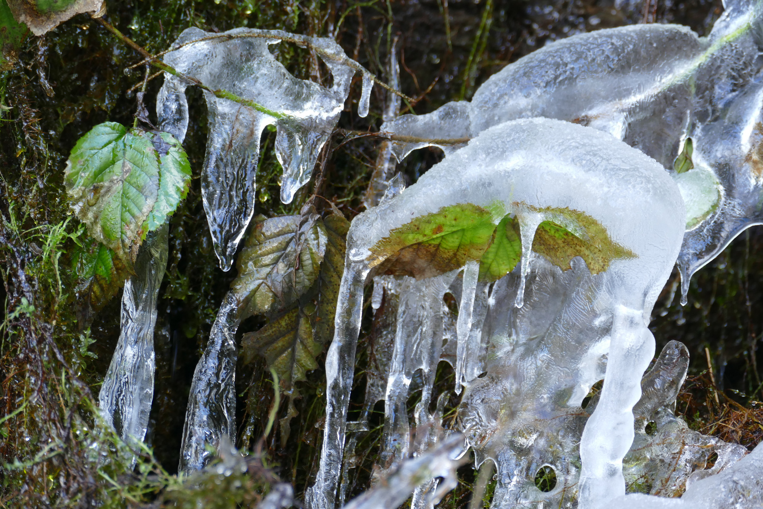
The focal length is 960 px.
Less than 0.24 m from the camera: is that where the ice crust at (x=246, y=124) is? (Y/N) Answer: N
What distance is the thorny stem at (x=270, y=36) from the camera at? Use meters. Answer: 0.448
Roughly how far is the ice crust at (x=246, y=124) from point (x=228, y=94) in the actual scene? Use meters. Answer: 0.016
